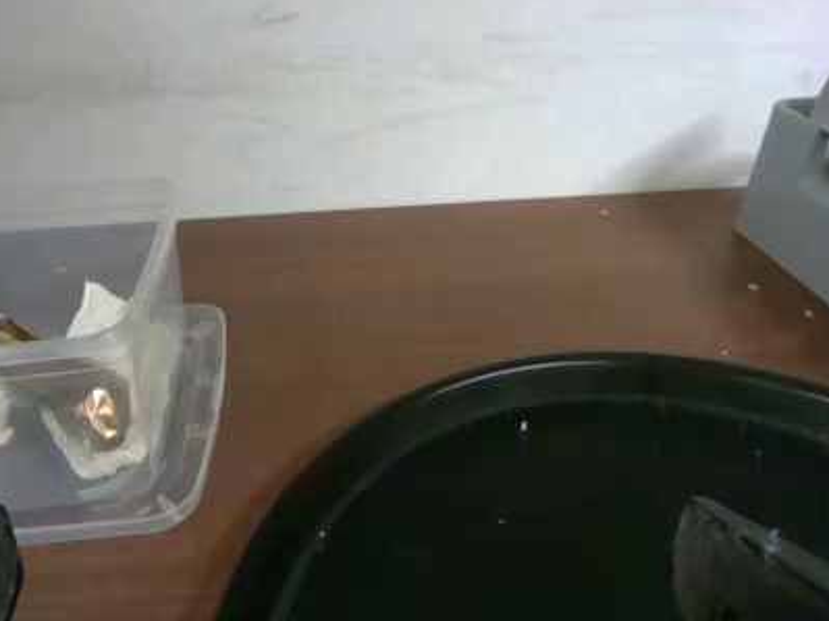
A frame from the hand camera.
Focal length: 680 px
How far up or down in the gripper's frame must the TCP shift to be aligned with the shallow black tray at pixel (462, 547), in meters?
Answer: 0.153 m down
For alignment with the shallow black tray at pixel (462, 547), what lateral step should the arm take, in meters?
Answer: 0.048 m right
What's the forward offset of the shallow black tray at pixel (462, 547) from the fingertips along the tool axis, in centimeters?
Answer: approx. 14.5 cm
